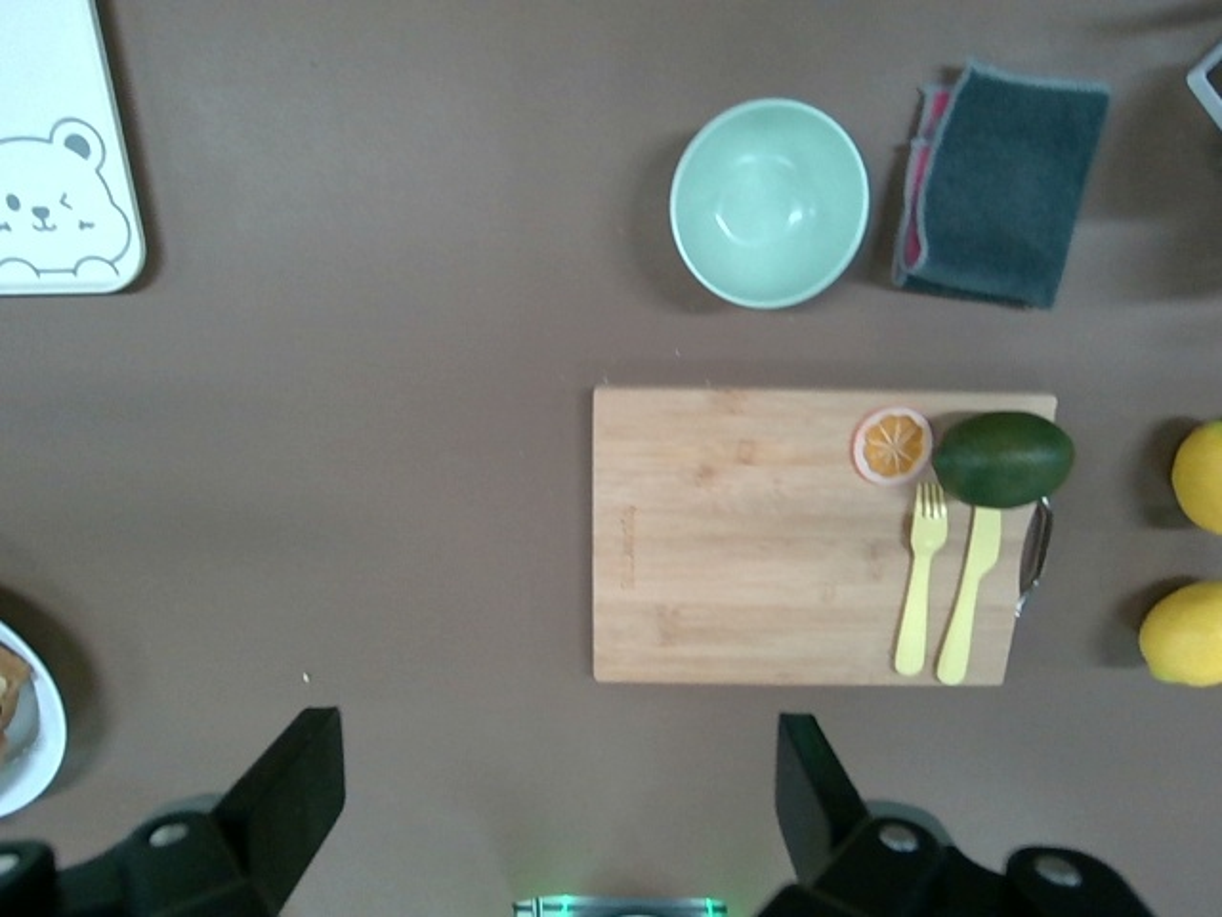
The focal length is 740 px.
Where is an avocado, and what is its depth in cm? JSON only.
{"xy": [999, 459], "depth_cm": 47.3}
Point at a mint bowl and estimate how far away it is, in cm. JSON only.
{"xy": [770, 190], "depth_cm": 48.2}
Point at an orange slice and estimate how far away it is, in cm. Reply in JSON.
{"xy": [892, 440], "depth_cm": 52.5}
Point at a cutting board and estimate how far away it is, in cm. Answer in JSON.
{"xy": [753, 558], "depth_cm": 55.9}
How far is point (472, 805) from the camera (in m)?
0.646
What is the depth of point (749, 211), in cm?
48.8
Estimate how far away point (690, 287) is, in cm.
51.5
